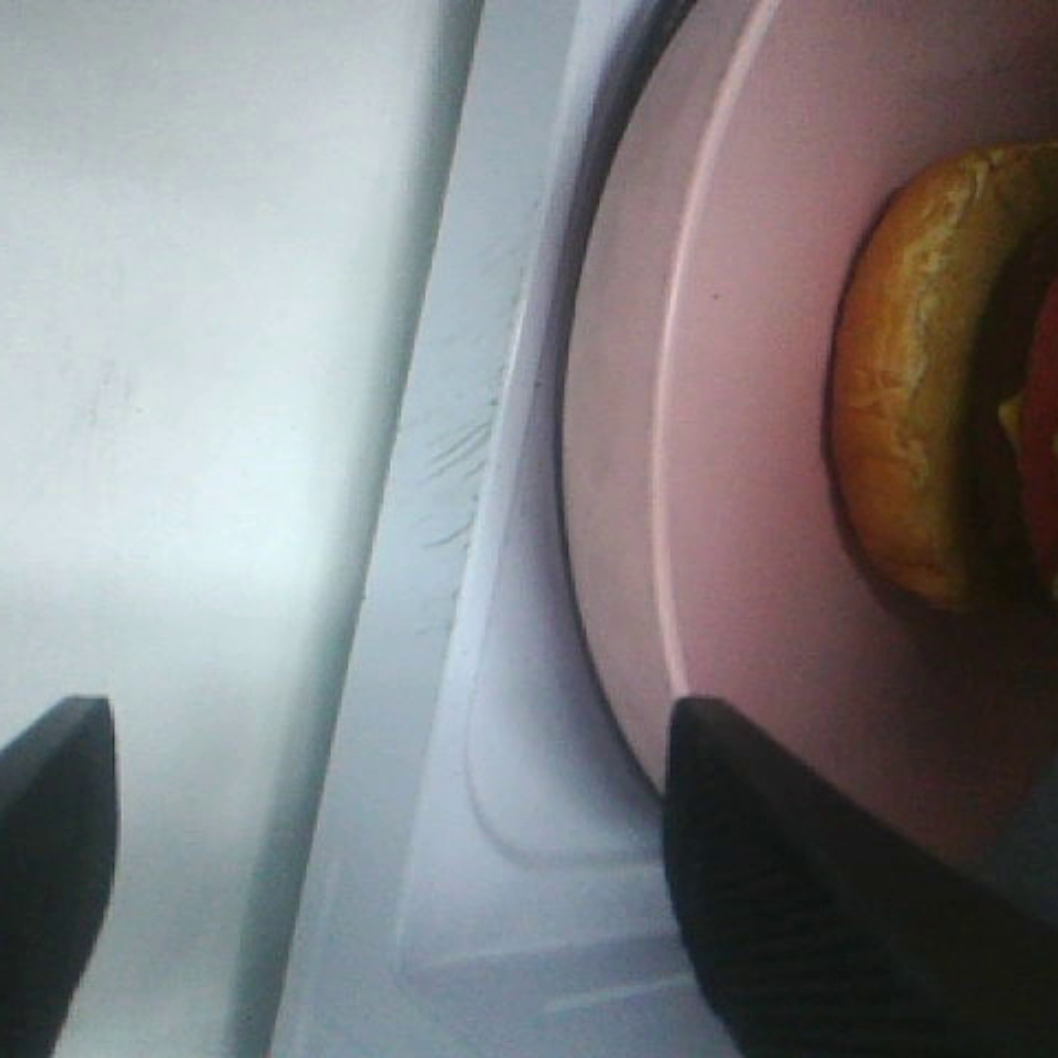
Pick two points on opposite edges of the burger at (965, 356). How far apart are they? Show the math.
Actual size ≈ 10.2 cm
Edge pixels: (965, 153), (965, 611)
Apparent size = 611 - 153 = 458 px
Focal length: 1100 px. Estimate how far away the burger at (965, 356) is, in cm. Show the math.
Depth = focal length × actual size / apparent size = 1100 × 10.2 / 458 = 24.5 cm
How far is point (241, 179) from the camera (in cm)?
21.1
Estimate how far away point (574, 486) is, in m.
0.19
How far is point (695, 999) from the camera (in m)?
0.22
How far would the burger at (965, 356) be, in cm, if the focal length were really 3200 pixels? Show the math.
Depth = focal length × actual size / apparent size = 3200 × 10.2 / 458 = 71.3 cm
